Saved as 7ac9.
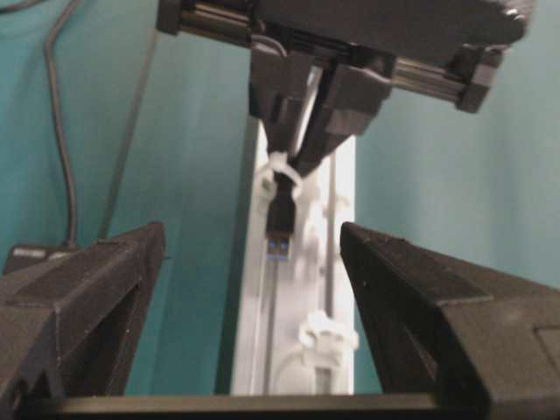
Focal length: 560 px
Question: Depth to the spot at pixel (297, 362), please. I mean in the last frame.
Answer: The range from the camera to the spot at pixel (297, 362) is 0.283 meters.

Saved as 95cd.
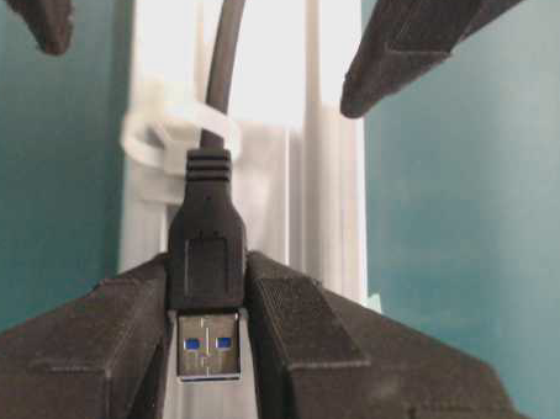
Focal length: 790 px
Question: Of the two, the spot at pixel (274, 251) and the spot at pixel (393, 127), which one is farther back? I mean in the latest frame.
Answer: Out of the spot at pixel (274, 251) and the spot at pixel (393, 127), the one further from the camera is the spot at pixel (393, 127).

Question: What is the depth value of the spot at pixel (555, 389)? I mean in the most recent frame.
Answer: From where the picture was taken, the spot at pixel (555, 389) is about 0.213 meters away.

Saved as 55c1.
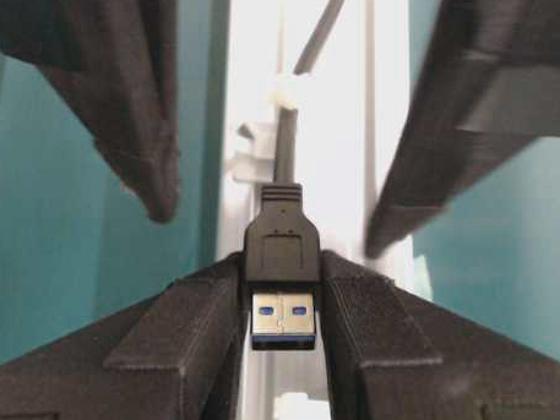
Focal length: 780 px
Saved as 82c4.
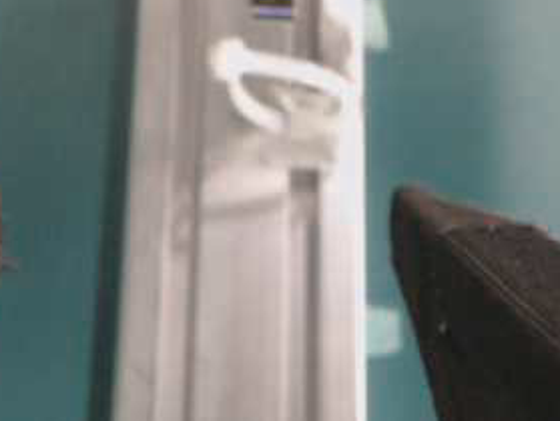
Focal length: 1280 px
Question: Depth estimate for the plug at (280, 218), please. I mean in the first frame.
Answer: The estimated depth of the plug at (280, 218) from the camera is 0.273 meters.

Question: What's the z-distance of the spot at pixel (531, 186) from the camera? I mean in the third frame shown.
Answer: The depth of the spot at pixel (531, 186) is 0.271 meters.

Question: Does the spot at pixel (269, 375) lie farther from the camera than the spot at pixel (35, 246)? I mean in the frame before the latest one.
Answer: no

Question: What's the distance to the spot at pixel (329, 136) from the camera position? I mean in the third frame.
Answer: The camera sees the spot at pixel (329, 136) at a depth of 0.258 meters.

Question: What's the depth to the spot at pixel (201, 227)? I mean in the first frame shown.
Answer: Measured from the camera, the spot at pixel (201, 227) is 0.343 meters away.

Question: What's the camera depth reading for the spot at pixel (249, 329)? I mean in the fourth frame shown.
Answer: The spot at pixel (249, 329) appears at a camera distance of 0.320 meters.

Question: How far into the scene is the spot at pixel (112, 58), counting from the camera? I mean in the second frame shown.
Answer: The distance between the lens and the spot at pixel (112, 58) is 0.234 meters.

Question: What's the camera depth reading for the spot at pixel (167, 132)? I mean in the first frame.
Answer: The depth at the spot at pixel (167, 132) is 0.376 meters.

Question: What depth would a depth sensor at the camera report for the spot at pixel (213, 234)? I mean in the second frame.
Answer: The distance from the camera to the spot at pixel (213, 234) is 0.158 meters.

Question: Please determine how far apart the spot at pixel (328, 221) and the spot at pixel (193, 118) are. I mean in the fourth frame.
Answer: The estimated distance from the spot at pixel (193, 118) to the spot at pixel (328, 221) is 0.045 meters.

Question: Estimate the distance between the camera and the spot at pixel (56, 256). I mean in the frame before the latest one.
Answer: Measured from the camera, the spot at pixel (56, 256) is 0.269 meters away.

